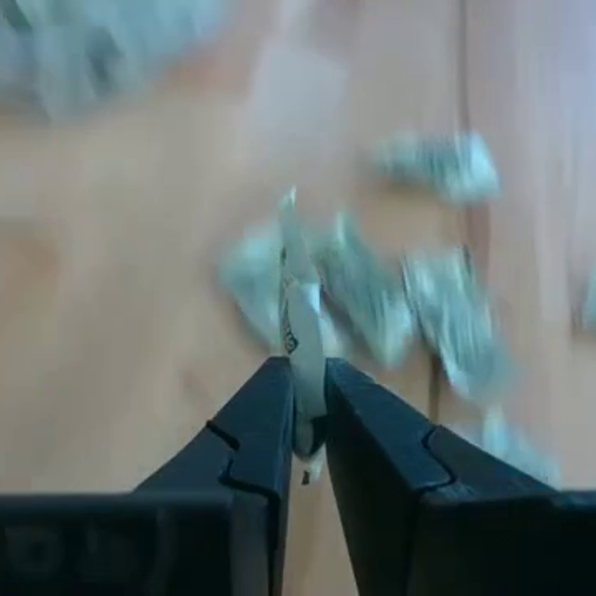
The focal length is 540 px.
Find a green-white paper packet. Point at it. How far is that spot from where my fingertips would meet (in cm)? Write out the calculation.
Where the fingertips would meet: at (318, 388), depth ~ 10.9 cm
Green-white paper packet: at (363, 287), depth ~ 18.7 cm
Ahead = object depth - fingertip depth = 18.7 - 10.9 = 7.8 cm
Right of the fingertips ~ 2.3 cm
Down from the fingertips ~ -2.2 cm
Straight-line distance = sqrt(ahead**2 + right**2 + down**2) = sqrt(7.8**2 + 2.3**2 + (-2.2)**2) = 8.4 cm
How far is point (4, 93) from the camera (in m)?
0.202
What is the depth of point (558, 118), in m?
0.261
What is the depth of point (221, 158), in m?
0.216
